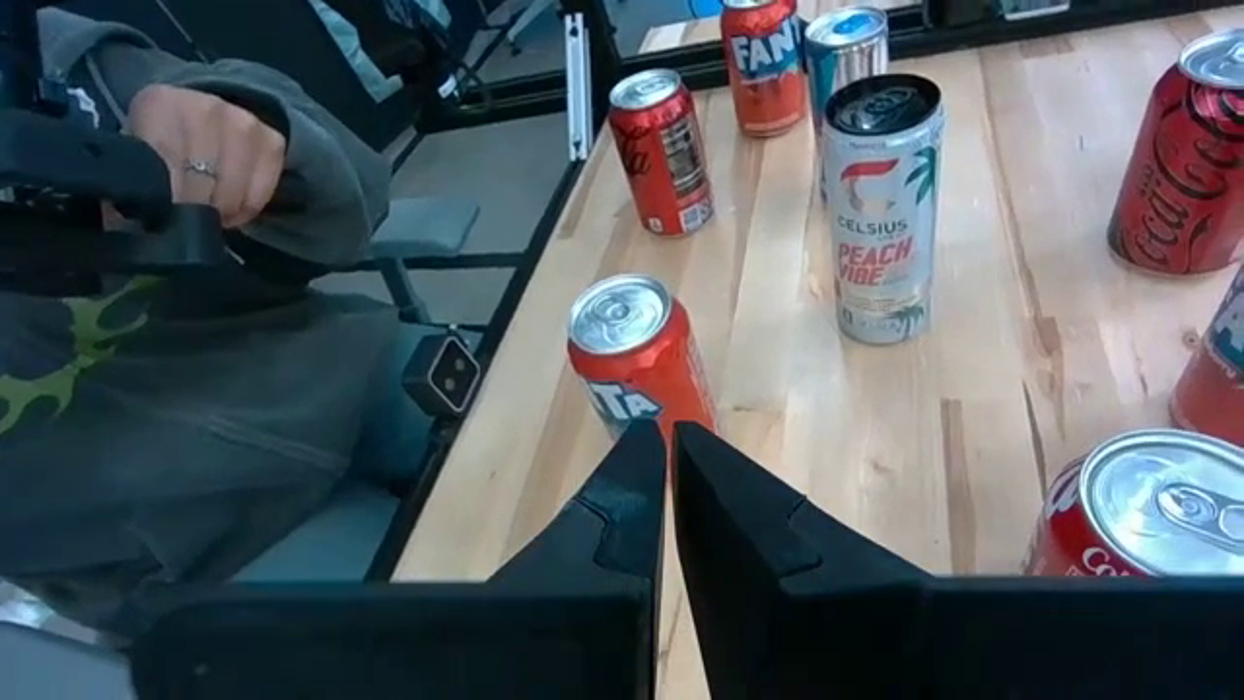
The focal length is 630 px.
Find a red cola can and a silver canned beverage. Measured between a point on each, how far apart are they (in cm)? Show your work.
Red cola can: pixel (1176, 222), depth ≈ 34.6 cm
Silver canned beverage: pixel (883, 113), depth ≈ 31.0 cm
Difference across the image ≈ 18.5 cm
Depth difference = 34.6 - 31.0 = 3.6 cm
Distance = √(difference across the image² + depth difference²) = √(18.5² + 3.6²) = 18.8 cm
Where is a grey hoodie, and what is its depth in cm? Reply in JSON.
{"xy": [222, 370], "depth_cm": 52.0}
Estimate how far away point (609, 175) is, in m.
0.642
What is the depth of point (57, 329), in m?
0.452
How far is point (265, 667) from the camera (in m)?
0.035
